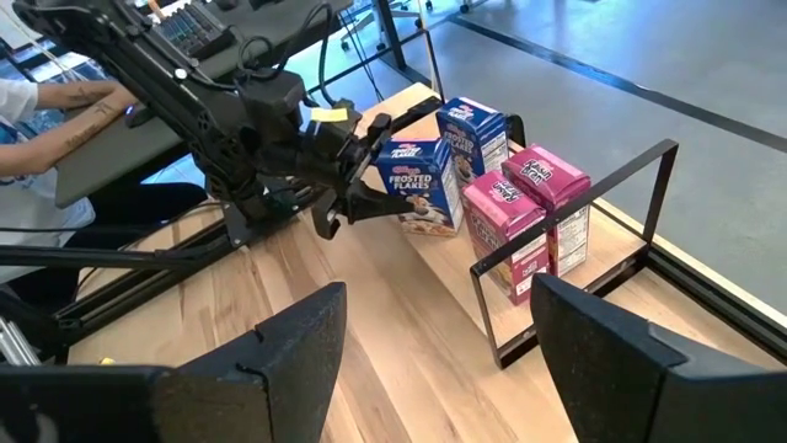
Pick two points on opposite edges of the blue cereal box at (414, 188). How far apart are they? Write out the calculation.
Physical size ≈ 7.6 cm
Edges: (392, 194), (455, 180)
Size in pixels = √((455 - 392)² + (194 - 180)²) = 65 px
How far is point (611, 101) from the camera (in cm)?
196.8
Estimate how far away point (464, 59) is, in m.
2.67
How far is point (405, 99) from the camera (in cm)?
81.6
